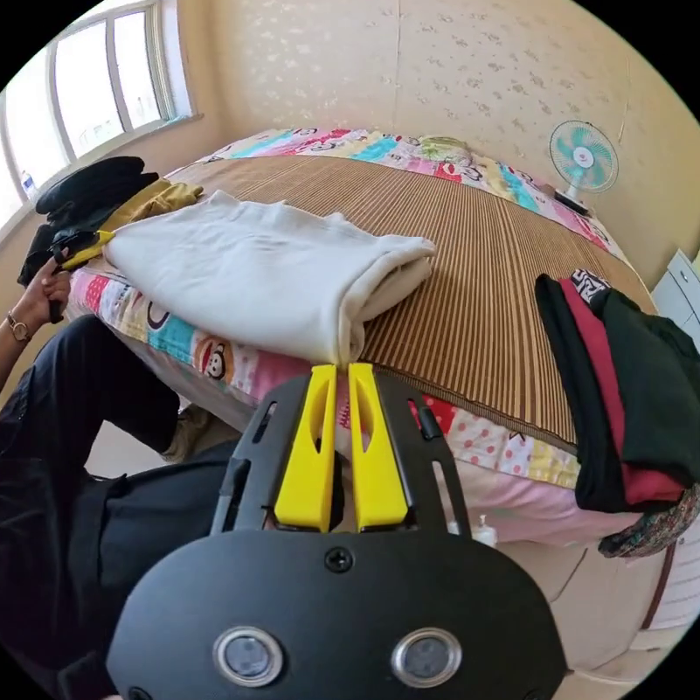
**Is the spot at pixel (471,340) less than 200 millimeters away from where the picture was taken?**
No

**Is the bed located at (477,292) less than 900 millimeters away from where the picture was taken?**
Yes

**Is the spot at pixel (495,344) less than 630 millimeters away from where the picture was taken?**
Yes

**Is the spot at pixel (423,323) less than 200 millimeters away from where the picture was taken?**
No

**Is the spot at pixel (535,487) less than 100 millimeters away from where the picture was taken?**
No

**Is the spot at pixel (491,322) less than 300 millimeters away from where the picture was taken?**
No

